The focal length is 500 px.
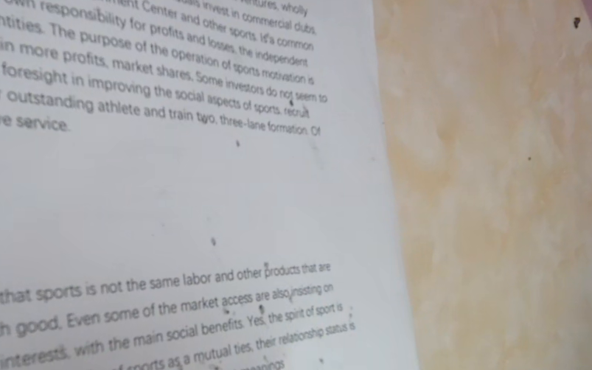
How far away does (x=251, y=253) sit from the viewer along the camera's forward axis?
0.460ft

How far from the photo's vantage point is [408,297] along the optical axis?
0.185m

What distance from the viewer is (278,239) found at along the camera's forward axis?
148 millimetres

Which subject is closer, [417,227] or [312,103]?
[312,103]

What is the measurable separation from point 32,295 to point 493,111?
0.225m

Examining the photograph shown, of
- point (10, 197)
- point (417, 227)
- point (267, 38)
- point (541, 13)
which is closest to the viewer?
point (10, 197)

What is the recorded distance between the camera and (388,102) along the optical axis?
202 millimetres

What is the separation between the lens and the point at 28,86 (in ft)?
0.357

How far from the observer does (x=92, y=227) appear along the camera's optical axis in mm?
111

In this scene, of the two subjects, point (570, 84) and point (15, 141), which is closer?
point (15, 141)

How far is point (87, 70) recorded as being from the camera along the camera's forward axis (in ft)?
0.393

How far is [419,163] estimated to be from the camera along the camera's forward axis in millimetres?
207

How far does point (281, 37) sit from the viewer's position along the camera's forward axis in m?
0.168

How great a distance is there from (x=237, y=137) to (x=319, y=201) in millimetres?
35

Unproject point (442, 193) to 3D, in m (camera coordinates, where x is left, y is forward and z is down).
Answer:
(-0.058, 0.214, 0.005)

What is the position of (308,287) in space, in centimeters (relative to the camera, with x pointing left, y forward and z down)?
(-0.3, 15.2, 3.0)

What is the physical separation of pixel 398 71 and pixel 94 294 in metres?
0.148

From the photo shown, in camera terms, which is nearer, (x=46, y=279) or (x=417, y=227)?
(x=46, y=279)

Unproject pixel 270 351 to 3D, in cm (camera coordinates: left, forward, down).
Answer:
(0.8, 13.7, 4.5)

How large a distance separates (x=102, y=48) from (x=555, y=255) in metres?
0.244

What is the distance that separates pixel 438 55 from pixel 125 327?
0.178 metres

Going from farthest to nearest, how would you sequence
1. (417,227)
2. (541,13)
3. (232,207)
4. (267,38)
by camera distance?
1. (541,13)
2. (417,227)
3. (267,38)
4. (232,207)

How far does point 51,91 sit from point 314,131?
0.084m
